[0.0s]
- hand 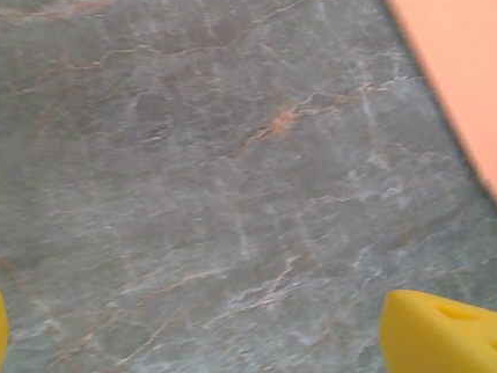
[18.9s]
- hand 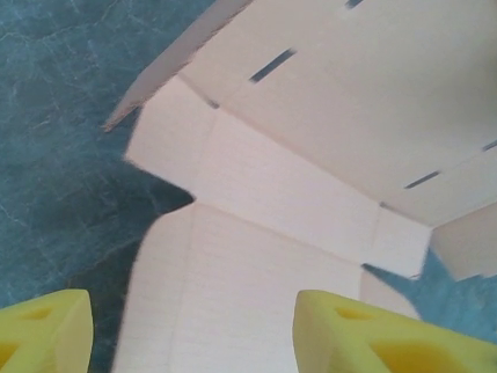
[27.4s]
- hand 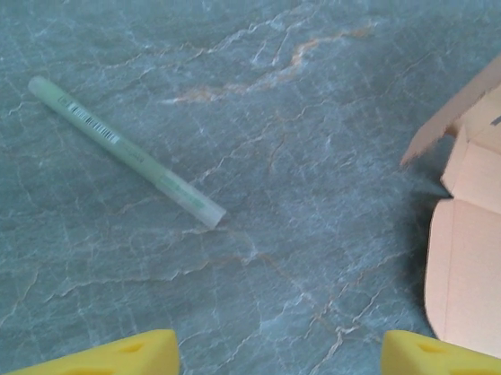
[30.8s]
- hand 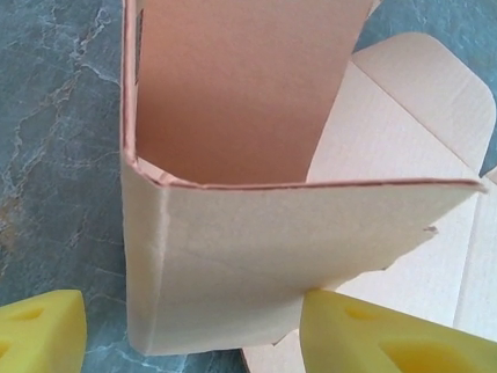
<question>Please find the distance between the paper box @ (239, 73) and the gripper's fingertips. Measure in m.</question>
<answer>0.051 metres</answer>
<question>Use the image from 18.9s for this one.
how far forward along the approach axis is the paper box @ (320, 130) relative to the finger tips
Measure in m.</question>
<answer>0.129 metres</answer>
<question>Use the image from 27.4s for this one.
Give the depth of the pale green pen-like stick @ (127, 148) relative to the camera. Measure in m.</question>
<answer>0.187 metres</answer>
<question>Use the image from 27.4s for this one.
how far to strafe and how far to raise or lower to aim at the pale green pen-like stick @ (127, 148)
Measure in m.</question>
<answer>0.081 metres left, then 0.023 metres up</answer>
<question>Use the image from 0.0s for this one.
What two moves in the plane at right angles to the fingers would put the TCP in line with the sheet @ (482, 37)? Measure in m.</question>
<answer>0.202 metres right, then 0.000 metres up</answer>
